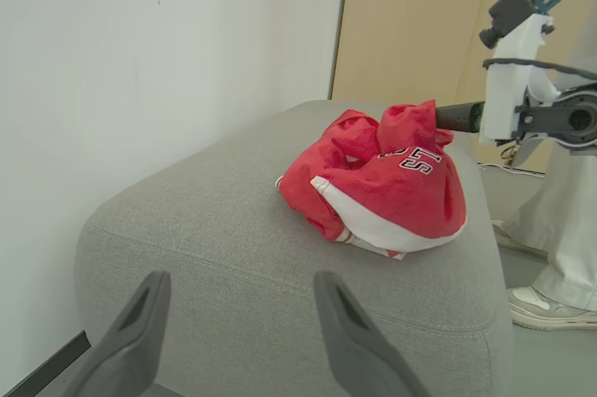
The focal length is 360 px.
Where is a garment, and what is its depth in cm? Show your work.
Location: (369, 182)
Edge pixels: (286, 200), (454, 169)
Apparent size = √((454 − 286)² + (200 − 169)²) = 171 px
True size ≈ 16.9 cm
Distance from the camera = focal length × true size / apparent size = 360 × 16.9 / 171 = 35.6 cm
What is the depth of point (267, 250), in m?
0.401
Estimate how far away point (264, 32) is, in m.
1.028
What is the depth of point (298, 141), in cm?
68.1
